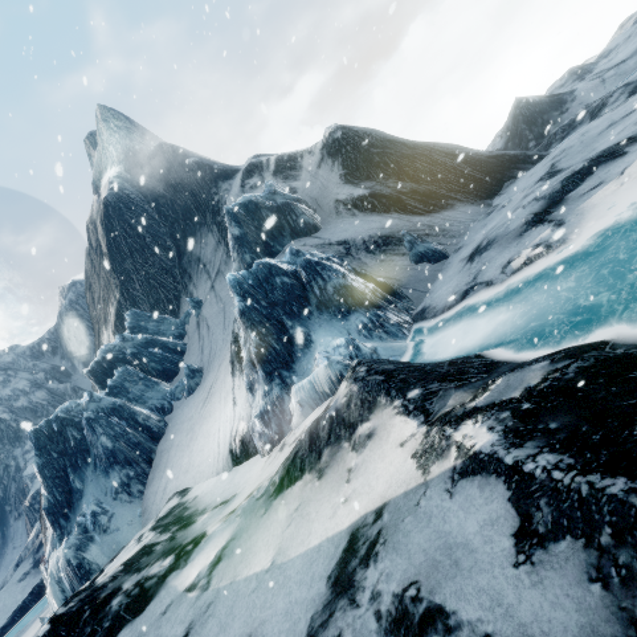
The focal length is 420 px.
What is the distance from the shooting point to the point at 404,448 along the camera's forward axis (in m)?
5.96

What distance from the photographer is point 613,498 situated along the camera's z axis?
259 centimetres

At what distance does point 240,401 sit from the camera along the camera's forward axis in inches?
689

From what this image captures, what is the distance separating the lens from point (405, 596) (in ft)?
11.4

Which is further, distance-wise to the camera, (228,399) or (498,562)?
(228,399)

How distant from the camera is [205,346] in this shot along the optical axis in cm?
2813

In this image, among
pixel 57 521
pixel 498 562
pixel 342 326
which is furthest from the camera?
pixel 57 521

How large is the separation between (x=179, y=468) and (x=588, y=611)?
18.9 meters

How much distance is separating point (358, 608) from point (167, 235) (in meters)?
39.2

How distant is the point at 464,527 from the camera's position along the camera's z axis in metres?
3.61

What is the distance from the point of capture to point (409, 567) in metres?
3.72

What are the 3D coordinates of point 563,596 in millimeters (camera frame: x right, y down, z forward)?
(1530, 1734, 2483)

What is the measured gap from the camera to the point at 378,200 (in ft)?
78.2

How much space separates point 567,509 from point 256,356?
13.6 m

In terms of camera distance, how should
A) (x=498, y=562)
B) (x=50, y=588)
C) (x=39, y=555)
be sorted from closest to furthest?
1. (x=498, y=562)
2. (x=50, y=588)
3. (x=39, y=555)

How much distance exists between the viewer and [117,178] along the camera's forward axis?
1769 inches

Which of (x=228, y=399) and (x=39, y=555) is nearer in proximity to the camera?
(x=228, y=399)

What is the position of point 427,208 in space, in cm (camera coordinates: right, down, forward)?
(588, -588, 2286)

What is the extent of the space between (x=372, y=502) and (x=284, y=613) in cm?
180

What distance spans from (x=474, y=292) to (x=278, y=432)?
749 centimetres

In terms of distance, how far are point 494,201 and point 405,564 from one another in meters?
22.1

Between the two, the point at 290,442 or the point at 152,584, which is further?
the point at 290,442

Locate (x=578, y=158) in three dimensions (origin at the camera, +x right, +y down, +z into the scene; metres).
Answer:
(10.33, -6.34, 16.72)
